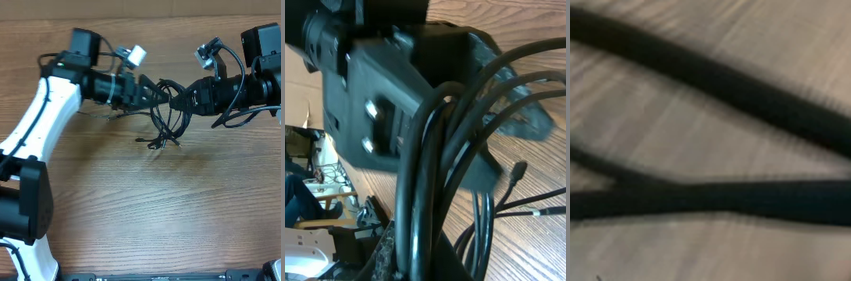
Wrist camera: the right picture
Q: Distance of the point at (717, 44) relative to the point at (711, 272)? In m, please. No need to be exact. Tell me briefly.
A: My estimate is 0.15 meters.
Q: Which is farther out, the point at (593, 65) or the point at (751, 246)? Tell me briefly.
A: That's the point at (751, 246).
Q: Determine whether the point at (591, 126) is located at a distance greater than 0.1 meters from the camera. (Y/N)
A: Y
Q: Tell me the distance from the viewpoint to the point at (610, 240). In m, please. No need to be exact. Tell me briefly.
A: Maybe 0.34 meters.
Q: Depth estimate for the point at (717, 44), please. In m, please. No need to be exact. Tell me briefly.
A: That's 0.43 meters.
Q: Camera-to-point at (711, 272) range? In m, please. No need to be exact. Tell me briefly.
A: Estimated at 0.41 meters.
